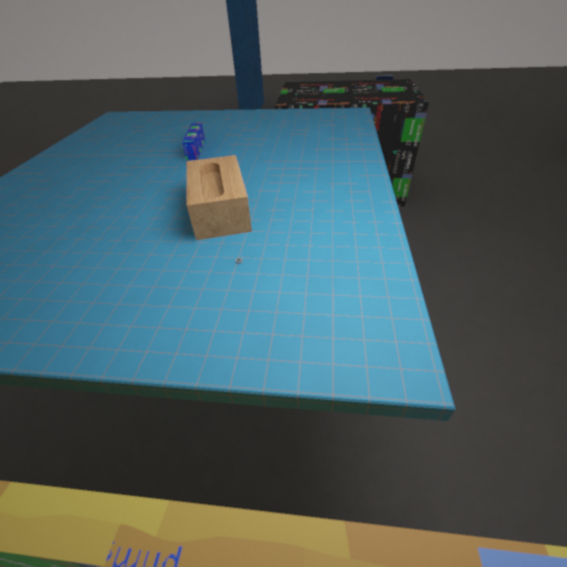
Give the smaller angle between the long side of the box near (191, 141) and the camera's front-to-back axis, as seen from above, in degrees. 0
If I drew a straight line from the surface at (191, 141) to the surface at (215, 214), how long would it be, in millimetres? 356
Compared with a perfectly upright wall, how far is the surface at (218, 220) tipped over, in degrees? 0
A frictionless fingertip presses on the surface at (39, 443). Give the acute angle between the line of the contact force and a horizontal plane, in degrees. 90
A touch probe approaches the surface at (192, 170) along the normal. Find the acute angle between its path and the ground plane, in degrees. 90
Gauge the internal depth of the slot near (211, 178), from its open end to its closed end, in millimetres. 19
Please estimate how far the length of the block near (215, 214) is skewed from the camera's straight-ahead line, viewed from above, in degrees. 10
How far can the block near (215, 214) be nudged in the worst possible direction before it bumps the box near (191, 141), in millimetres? 177
